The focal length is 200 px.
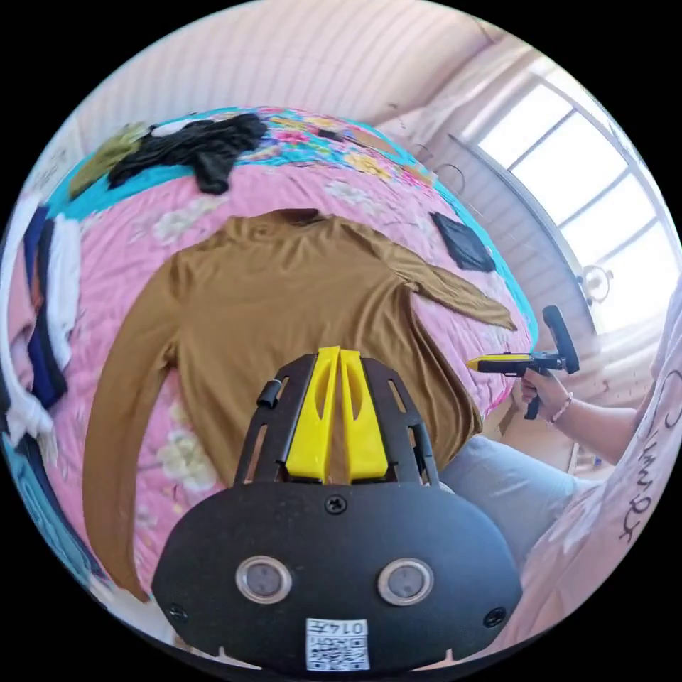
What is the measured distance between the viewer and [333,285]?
362 millimetres

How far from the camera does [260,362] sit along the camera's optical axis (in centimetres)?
27.1

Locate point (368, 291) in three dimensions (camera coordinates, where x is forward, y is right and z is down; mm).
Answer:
(379, 50, -111)

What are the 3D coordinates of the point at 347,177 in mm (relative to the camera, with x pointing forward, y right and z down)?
(529, 16, -578)

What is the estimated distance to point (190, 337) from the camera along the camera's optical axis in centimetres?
23.7

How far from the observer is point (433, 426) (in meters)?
0.33

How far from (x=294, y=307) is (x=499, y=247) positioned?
1.80m

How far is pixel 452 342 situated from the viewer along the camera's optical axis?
426mm

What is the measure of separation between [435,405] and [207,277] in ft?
1.53

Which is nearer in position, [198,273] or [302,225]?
[198,273]

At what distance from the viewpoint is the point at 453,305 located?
46.8 cm

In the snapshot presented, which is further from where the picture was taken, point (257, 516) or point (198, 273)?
point (198, 273)

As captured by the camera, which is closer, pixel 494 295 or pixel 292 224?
pixel 292 224

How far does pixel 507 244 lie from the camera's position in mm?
1152

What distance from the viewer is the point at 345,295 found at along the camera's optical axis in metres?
0.36

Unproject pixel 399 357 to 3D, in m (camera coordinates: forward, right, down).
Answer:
(0.351, 0.102, 0.016)

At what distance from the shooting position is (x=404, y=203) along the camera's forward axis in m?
0.59

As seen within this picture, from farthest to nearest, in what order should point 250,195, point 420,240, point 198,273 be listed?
point 420,240, point 250,195, point 198,273

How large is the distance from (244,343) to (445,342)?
0.40 meters

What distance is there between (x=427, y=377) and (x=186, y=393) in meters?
0.40

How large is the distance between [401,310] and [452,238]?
0.48 m

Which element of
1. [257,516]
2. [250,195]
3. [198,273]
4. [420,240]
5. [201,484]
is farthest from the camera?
[420,240]

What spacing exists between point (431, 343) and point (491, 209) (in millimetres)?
1714
